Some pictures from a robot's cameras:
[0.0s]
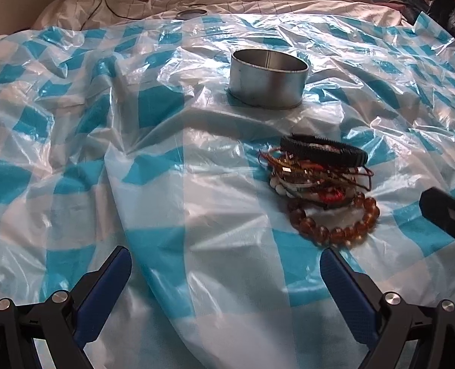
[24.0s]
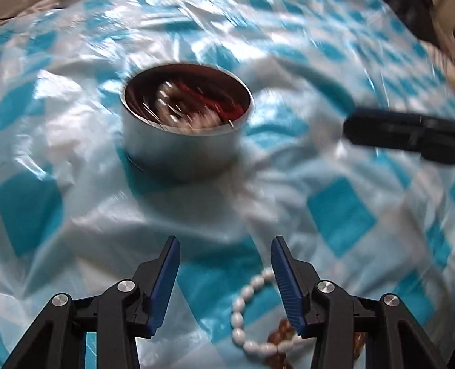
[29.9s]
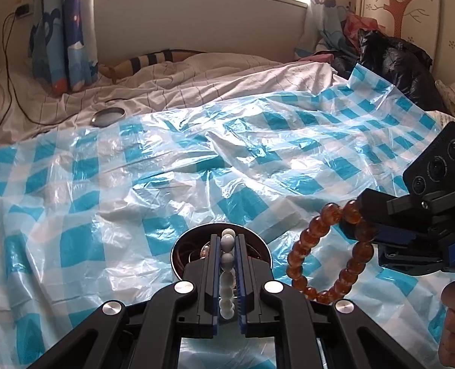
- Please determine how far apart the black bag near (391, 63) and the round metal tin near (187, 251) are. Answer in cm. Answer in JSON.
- {"result_cm": 101.9}
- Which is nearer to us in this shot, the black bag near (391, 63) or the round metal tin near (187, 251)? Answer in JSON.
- {"result": "round metal tin"}
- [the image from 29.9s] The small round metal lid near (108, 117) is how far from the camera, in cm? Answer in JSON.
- {"result_cm": 55.9}
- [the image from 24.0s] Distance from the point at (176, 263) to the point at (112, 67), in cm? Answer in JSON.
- {"result_cm": 21.9}
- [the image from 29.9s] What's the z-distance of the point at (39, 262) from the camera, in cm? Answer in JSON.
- {"result_cm": 18.7}
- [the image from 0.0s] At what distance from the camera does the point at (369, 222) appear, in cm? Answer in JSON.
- {"result_cm": 15.4}
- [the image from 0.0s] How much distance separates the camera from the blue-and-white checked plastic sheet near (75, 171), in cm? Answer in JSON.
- {"result_cm": 20.9}
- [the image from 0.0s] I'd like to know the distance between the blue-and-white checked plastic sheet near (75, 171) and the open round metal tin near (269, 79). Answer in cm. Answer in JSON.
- {"result_cm": 23.2}
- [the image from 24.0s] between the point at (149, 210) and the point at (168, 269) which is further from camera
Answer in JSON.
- {"result": "point at (149, 210)"}
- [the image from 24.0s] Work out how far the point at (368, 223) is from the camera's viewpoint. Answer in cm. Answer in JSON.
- {"result_cm": 17.2}
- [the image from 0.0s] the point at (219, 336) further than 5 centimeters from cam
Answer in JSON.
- {"result": true}
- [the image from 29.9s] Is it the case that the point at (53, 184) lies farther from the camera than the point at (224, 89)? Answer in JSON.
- {"result": false}
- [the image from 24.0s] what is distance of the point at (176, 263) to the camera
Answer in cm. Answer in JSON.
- {"result_cm": 10.8}
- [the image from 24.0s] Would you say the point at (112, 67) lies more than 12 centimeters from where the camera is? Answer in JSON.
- {"result": true}
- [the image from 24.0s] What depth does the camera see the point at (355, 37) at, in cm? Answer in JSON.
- {"result_cm": 39.8}
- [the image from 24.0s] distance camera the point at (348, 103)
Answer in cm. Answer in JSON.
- {"result_cm": 25.3}
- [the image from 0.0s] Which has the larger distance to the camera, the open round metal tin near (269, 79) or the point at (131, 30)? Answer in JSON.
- {"result": "point at (131, 30)"}
